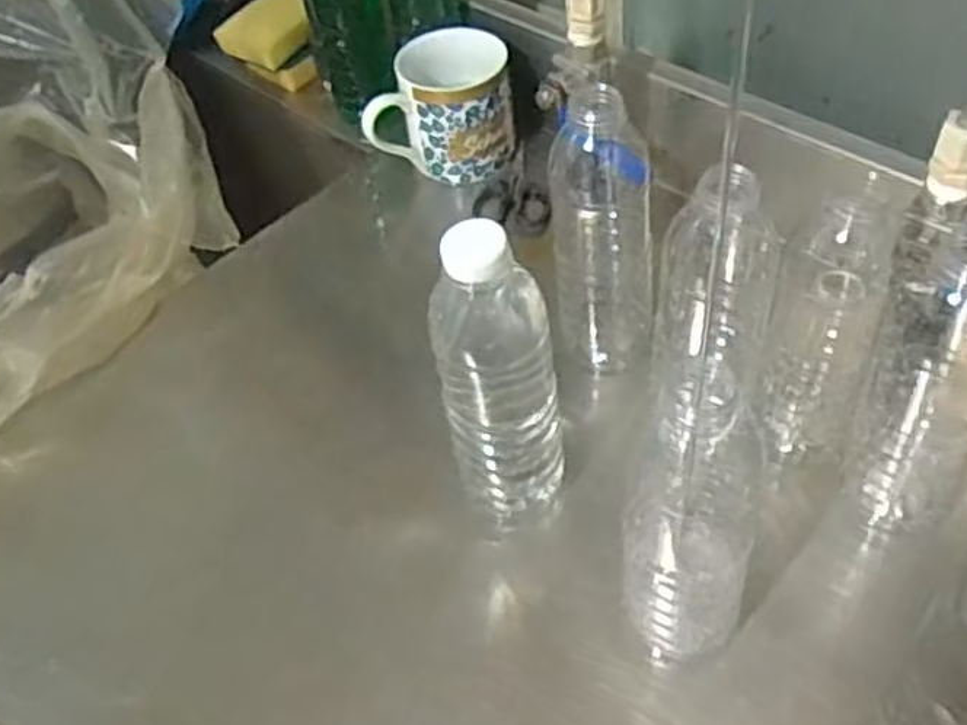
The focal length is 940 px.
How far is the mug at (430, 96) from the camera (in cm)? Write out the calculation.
Edge pixels: (448, 26), (447, 185)
Physical span ≈ 13.2 cm
Span in pixels = √((448 − 447)² + (185 − 26)²) = 159 px
Distance from the camera = focal length × physical span / span in pixels = 940 × 13.2 / 159 = 78.0 cm
